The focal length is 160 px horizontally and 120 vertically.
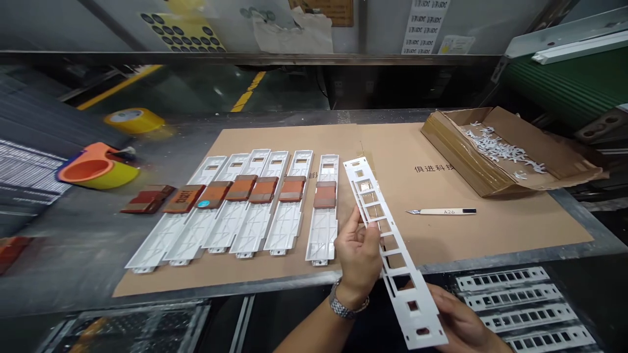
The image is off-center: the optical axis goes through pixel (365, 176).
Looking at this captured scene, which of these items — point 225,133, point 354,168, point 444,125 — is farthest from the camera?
point 225,133

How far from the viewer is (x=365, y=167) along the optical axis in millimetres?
271

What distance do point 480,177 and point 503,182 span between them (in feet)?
0.15

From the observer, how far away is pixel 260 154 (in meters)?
0.44

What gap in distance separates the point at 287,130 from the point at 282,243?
1.502 feet

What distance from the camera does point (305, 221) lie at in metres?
0.33

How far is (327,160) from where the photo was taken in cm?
43.2

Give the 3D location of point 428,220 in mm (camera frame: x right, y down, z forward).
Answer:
(137, 126, 337)

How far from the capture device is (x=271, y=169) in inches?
16.45

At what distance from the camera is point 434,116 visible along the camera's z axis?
1.527ft

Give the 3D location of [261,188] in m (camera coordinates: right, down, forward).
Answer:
(-0.238, 0.038, 0.358)

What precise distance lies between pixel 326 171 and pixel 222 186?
9.37 inches

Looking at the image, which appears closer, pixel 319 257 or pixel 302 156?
pixel 319 257

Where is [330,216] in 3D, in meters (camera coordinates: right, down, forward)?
(-0.074, 0.115, 0.335)

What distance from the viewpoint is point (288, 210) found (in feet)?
1.12

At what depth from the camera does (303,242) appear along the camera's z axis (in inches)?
12.07

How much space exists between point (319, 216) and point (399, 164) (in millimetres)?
273

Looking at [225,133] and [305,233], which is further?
[225,133]

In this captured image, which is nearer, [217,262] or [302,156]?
[217,262]

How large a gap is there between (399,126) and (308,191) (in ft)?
1.36

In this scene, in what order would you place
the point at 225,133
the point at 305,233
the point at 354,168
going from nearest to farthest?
the point at 354,168 → the point at 305,233 → the point at 225,133

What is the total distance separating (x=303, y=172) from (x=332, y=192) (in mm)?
121

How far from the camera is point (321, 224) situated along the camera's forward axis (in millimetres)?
323
